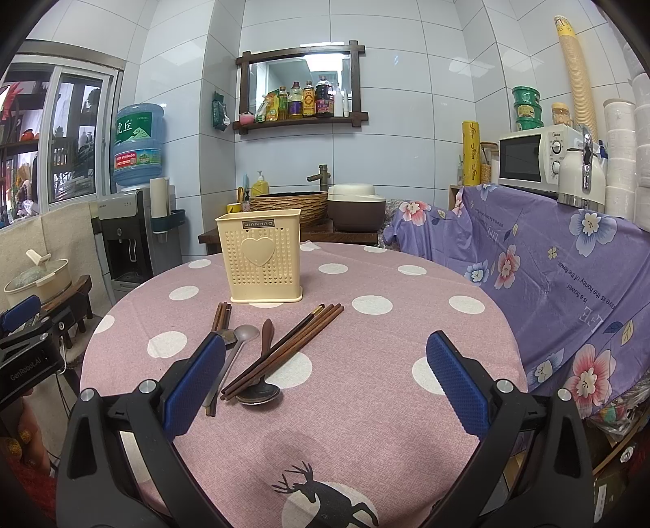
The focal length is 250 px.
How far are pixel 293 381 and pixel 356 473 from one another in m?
0.131

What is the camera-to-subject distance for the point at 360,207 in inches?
36.04

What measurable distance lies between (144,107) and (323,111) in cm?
89.6

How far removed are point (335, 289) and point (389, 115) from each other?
119.7 centimetres

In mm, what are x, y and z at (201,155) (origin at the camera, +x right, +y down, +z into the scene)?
(-587, -505, 1002)

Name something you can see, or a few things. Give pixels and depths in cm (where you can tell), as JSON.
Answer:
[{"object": "perforated cream utensil holder", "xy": [261, 260], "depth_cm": 41.1}, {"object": "dark wooden spoon", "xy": [261, 382], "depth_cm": 24.2}, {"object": "microwave", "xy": [532, 159]}, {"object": "round desk", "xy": [366, 406], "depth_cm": 21.8}]

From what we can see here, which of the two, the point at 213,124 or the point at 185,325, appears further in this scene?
the point at 213,124

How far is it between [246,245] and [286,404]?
0.263 m

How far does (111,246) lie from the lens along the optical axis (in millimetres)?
864

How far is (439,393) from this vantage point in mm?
221

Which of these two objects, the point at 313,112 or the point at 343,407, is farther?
the point at 313,112

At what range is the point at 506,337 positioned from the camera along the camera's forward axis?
11.40 inches

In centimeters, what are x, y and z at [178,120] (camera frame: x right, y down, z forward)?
(-71.5, -69.6, 92.0)

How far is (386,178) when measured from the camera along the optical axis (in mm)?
1334

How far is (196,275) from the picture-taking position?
0.565m

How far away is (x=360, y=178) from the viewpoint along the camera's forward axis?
4.424 ft

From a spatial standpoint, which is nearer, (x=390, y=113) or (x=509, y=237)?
(x=509, y=237)

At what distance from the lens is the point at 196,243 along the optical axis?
1120 mm
